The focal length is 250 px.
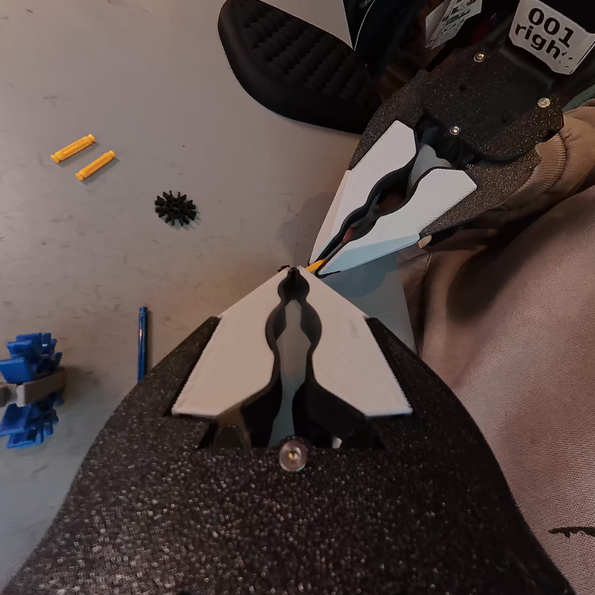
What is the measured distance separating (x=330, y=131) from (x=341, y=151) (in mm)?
25

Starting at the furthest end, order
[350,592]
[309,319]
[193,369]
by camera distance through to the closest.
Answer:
[309,319], [193,369], [350,592]

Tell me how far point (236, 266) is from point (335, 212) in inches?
2.85

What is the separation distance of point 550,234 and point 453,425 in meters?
0.216

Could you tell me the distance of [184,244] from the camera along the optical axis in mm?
151

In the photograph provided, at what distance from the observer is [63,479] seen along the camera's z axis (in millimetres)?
98

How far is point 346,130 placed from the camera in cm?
27.1

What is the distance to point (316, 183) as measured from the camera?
0.735 feet

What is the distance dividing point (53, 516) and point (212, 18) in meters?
0.364

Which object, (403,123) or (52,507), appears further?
(403,123)

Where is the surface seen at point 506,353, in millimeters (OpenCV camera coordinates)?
(134, 36, 161)

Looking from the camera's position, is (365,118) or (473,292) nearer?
(473,292)

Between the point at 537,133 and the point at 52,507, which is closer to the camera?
the point at 52,507

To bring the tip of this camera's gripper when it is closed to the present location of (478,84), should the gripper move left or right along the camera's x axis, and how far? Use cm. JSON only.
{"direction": "right", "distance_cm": 10.3}

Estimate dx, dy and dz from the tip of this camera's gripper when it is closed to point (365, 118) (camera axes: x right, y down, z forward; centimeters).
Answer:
(7.5, -18.1, 12.0)

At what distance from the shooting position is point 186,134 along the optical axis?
0.579 feet

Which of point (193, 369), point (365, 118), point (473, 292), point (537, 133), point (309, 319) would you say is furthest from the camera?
point (365, 118)

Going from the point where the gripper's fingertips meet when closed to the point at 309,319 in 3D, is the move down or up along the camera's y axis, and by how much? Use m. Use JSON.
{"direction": "down", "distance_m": 0.024}

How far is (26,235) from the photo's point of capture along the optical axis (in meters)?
0.117

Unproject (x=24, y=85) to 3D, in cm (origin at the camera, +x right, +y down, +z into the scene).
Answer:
(-15.0, -11.7, 13.8)

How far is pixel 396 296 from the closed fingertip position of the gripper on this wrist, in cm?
11.5

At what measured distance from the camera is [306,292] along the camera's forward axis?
117 mm

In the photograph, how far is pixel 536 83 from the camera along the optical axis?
13.5 centimetres

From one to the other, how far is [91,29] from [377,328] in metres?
0.265

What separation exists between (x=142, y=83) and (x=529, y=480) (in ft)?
1.127

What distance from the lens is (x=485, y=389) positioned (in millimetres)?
160

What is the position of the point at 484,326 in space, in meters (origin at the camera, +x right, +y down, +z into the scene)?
(0.135, 0.021, 0.180)
